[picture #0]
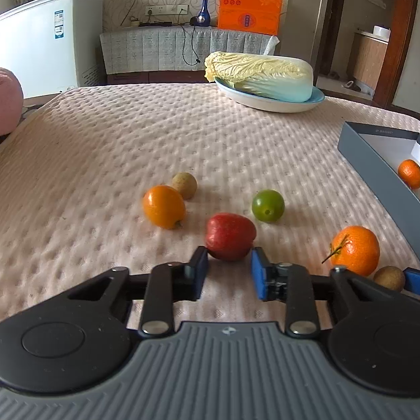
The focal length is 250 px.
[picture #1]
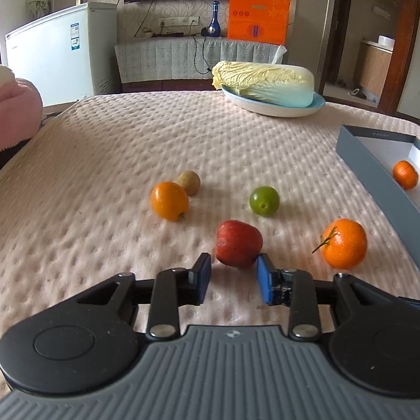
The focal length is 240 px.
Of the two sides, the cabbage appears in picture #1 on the right.
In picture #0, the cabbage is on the right.
